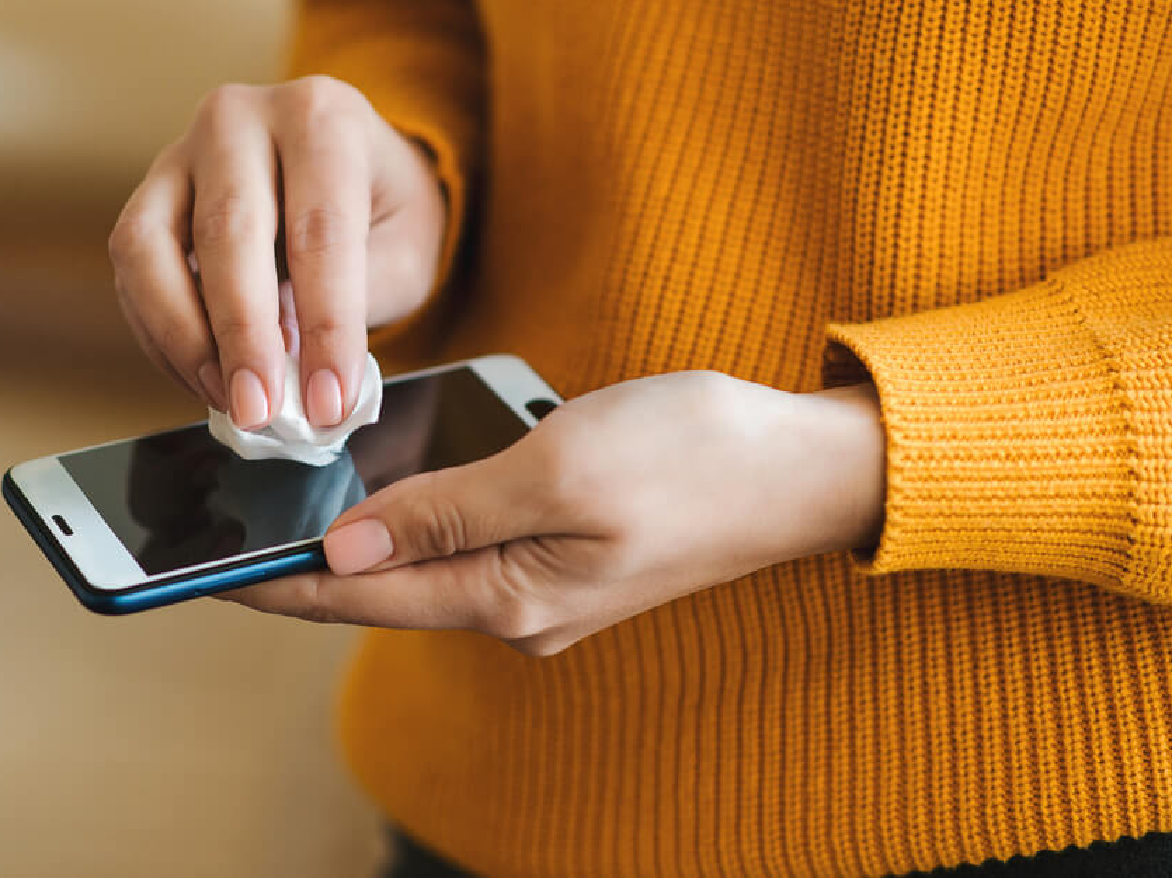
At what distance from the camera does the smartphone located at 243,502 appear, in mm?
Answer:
458 mm
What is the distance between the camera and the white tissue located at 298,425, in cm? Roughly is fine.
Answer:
44 cm
